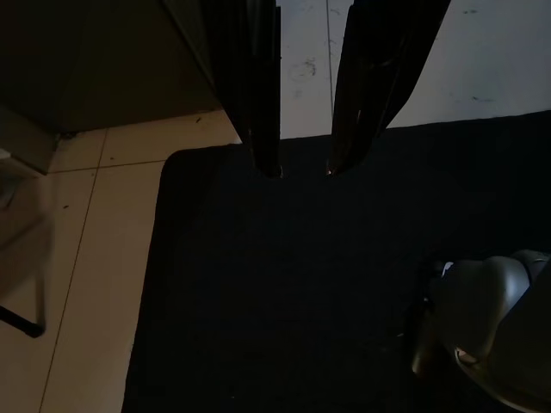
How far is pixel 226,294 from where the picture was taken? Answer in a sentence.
Relative to the camera, pixel 226,294 sits at a depth of 25 in.

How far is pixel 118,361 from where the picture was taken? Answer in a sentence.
Relative to the camera, pixel 118,361 sits at a depth of 26 in.

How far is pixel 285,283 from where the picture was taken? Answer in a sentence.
Relative to the camera, pixel 285,283 sits at a depth of 24 in.

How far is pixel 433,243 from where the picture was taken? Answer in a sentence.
Relative to the camera, pixel 433,243 sits at a depth of 23 in.

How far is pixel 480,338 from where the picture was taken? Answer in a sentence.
Relative to the camera, pixel 480,338 sits at a depth of 9 in.

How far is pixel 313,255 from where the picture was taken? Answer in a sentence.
Relative to the camera, pixel 313,255 sits at a depth of 24 in.

